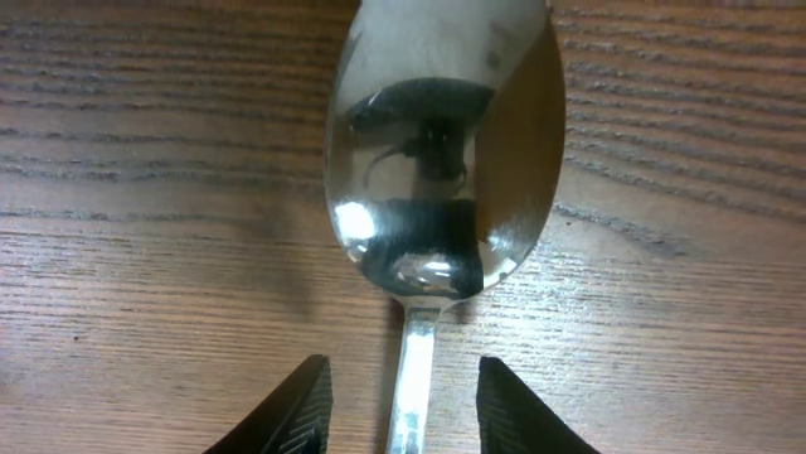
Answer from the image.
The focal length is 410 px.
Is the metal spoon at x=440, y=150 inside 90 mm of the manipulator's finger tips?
yep
